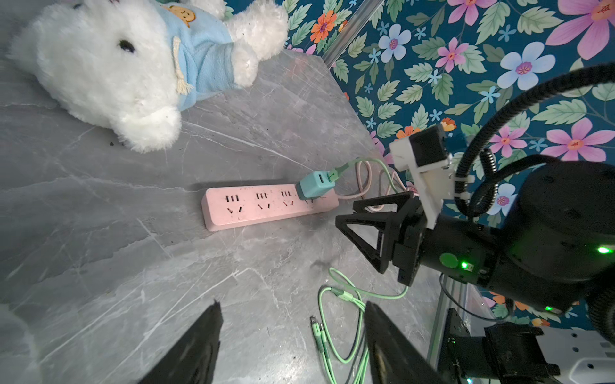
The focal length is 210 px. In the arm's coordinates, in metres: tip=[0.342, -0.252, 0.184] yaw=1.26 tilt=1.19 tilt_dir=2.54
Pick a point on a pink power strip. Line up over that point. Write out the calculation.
Pink power strip: pixel (266, 205)
Where the gripper would land: (197, 340)
Error right in the image ~ 0.043 m
Error up in the image ~ 0.143 m
Image right, in the arm's axes = (cos(yaw), sin(yaw)) = (cos(1.26), sin(1.26)) = (0.306, 0.952)
Image up, in the arm's axes = (-sin(yaw), cos(yaw)) = (-0.952, 0.306)
Move = error right * image right + error up * image up = 0.043 * (0.306, 0.952) + 0.143 * (-0.952, 0.306) = (-0.123, 0.085) m
Target = tip + move = (0.342, -0.252) + (-0.123, 0.085) = (0.219, -0.167) m
Length of the move = sqrt((-0.123)**2 + 0.085**2) = 0.150 m
Lined up already (within 0.02 m)? 0.150 >= 0.02, so no
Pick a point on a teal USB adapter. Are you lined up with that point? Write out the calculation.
Teal USB adapter: pixel (314, 186)
Where the gripper would land: (197, 340)
Error right in the image ~ 0.097 m
Error up in the image ~ 0.173 m
Image right, in the arm's axes = (cos(yaw), sin(yaw)) = (cos(1.26), sin(1.26)) = (0.306, 0.952)
Image up, in the arm's axes = (-sin(yaw), cos(yaw)) = (-0.952, 0.306)
Move = error right * image right + error up * image up = 0.097 * (0.306, 0.952) + 0.173 * (-0.952, 0.306) = (-0.135, 0.145) m
Target = tip + move = (0.342, -0.252) + (-0.135, 0.145) = (0.207, -0.107) m
Length of the move = sqrt((-0.135)**2 + 0.145**2) = 0.198 m
Lined up (within 0.02 m)? 0.198 >= 0.02, so no
